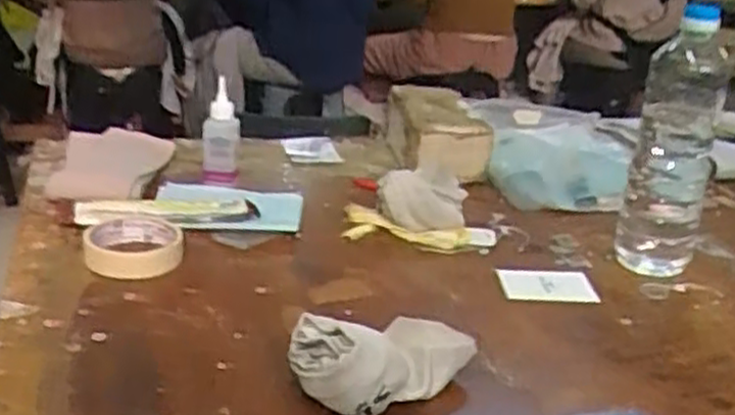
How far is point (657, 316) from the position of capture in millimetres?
760

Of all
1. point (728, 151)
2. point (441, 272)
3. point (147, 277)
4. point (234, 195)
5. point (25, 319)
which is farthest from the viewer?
point (728, 151)

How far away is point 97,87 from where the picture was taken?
254.7cm

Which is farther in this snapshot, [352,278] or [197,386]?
[352,278]

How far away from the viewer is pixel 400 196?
0.882m

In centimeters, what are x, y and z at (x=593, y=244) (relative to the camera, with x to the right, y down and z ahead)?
(24.8, 4.1, 88.9)

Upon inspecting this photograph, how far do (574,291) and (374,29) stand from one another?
2.136 metres

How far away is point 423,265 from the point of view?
2.754 ft

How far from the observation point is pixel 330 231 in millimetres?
897

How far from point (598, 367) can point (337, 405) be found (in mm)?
232

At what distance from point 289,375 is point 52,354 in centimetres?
18.4

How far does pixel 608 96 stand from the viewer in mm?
2718

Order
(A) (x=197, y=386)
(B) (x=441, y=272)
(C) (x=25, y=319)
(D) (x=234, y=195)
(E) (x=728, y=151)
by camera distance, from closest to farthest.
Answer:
(A) (x=197, y=386) < (C) (x=25, y=319) < (B) (x=441, y=272) < (D) (x=234, y=195) < (E) (x=728, y=151)

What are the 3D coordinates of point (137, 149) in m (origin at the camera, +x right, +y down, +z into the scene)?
(-0.298, -0.075, 1.050)

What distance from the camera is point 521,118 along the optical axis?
3.981 ft

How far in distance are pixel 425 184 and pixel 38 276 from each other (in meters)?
0.395

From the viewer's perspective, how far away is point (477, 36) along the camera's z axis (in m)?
2.340

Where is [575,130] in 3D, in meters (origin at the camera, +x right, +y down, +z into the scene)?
(0.316, -0.117, 1.233)

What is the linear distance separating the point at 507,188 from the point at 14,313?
0.585 metres

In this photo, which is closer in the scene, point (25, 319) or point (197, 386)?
point (197, 386)

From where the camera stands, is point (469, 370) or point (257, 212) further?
point (257, 212)

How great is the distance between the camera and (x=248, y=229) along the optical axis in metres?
0.853

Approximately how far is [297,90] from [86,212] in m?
1.509
